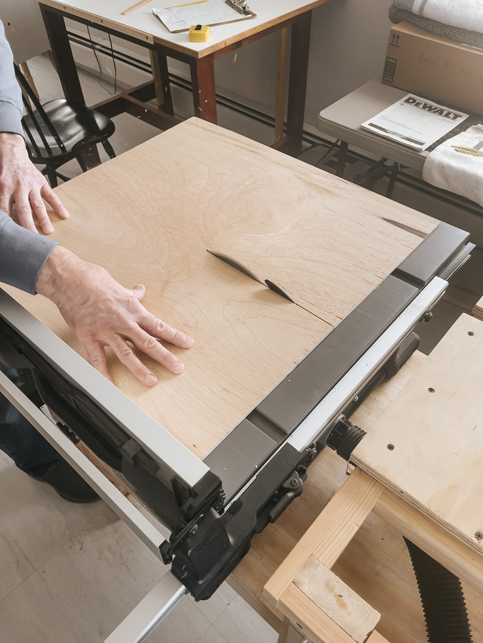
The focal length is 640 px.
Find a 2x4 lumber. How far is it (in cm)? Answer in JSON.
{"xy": [328, 532], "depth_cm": 85.9}
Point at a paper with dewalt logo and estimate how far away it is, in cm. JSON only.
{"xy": [415, 122], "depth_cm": 178.1}
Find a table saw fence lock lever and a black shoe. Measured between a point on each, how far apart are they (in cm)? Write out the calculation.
Table saw fence lock lever: pixel (288, 494), depth ~ 93.3 cm
Black shoe: pixel (68, 483), depth ~ 152.2 cm
Offset in the image plane ~ 49.5 cm
Depth offset = 152.2 - 93.3 = 58.9 cm
Straight-line distance = sqrt(offset in the image plane**2 + depth offset**2) = sqrt(49.5**2 + 58.9**2) = 76.9 cm
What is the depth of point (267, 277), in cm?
103.1
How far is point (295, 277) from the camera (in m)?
1.03
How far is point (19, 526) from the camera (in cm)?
151.0
